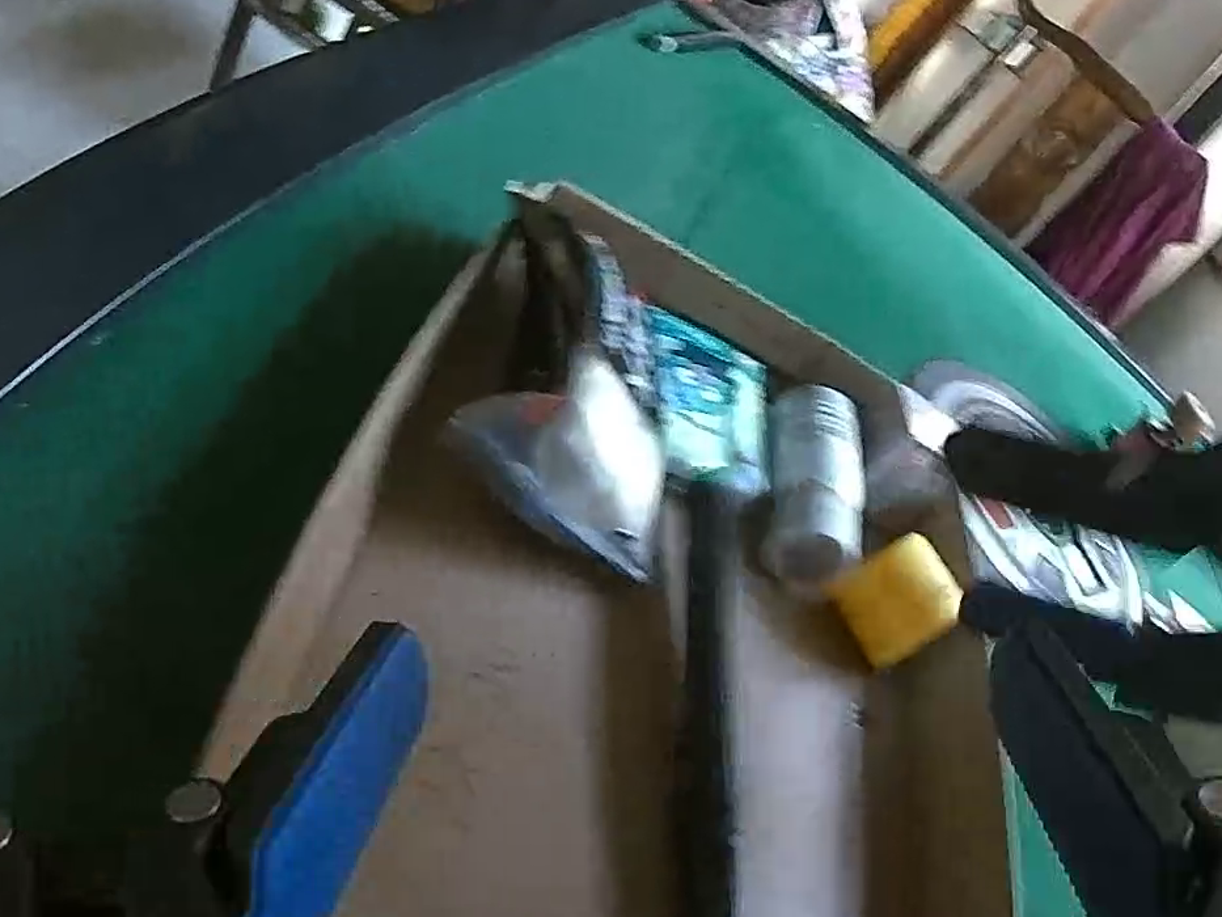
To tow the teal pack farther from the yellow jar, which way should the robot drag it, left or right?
left
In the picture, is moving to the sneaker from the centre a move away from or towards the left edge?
away from
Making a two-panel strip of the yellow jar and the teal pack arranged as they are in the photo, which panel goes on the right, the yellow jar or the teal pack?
the yellow jar
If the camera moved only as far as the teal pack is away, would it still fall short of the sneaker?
yes
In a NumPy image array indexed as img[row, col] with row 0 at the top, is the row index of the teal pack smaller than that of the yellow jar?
yes
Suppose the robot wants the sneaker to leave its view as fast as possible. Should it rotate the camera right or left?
left
